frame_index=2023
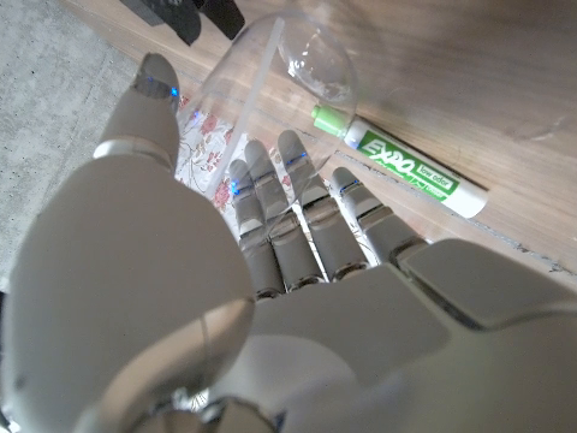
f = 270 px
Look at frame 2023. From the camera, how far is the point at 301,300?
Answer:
It's roughly 0.062 m from the lens.
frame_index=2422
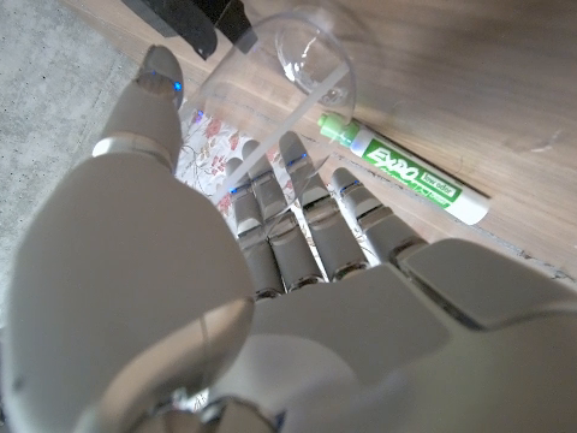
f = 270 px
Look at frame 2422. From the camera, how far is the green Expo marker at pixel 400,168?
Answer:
Close to 0.190 m.
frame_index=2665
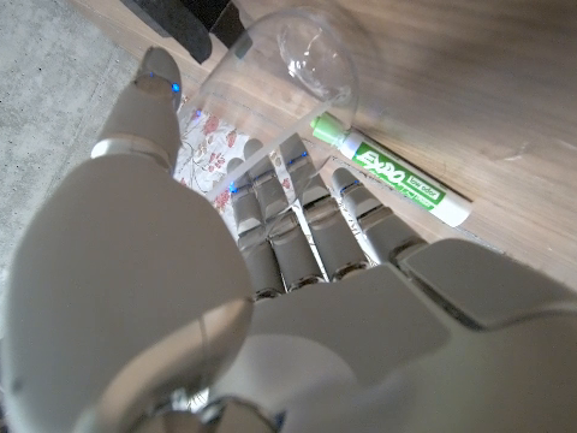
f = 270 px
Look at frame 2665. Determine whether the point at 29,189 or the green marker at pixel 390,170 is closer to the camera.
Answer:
the green marker at pixel 390,170
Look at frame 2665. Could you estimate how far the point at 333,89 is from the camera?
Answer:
Roughly 0.120 m.
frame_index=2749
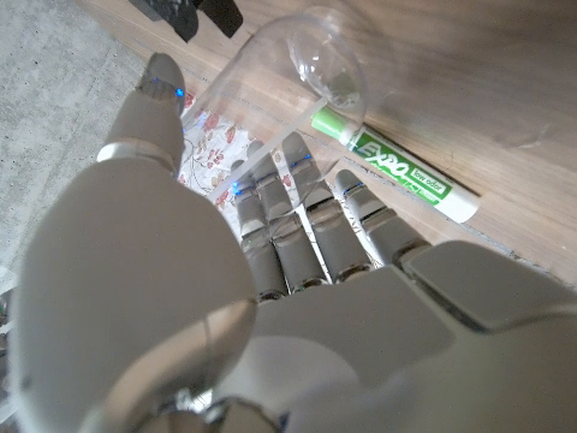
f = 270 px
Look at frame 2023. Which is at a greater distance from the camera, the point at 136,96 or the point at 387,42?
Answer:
The point at 387,42, I'd say.
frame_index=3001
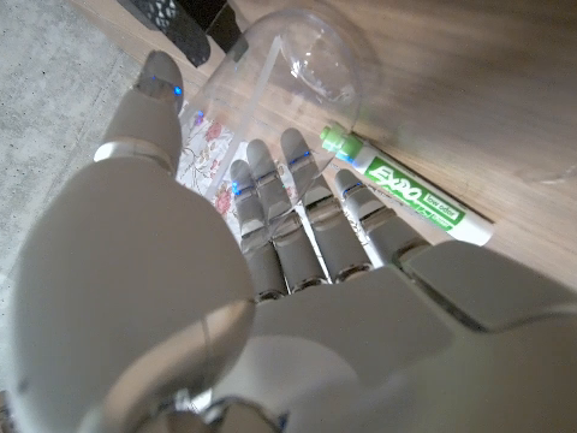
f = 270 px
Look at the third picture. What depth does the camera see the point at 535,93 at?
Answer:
It's roughly 0.090 m from the lens.
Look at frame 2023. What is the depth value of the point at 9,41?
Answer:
The depth is 0.478 m.
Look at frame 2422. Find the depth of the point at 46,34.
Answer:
0.515 m.
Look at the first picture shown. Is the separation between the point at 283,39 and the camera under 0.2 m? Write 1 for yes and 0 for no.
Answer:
1
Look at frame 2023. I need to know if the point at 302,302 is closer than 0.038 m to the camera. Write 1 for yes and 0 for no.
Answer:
0
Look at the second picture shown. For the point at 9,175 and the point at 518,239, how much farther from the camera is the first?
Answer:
By about 0.342 m.
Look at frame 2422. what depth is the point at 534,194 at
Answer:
It's 0.152 m away.
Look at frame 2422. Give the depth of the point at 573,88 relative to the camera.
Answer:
That's 0.087 m.
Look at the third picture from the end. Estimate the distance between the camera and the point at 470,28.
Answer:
I'd say 0.083 m.
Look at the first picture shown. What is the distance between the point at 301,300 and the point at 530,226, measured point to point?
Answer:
My estimate is 0.207 m.
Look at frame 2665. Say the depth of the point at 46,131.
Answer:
Close to 0.600 m.
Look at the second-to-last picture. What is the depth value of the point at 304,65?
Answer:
0.116 m, roughly.
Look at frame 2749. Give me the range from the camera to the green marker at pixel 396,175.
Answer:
Roughly 0.188 m from the viewpoint.
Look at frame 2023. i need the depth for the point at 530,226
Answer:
Roughly 0.198 m.
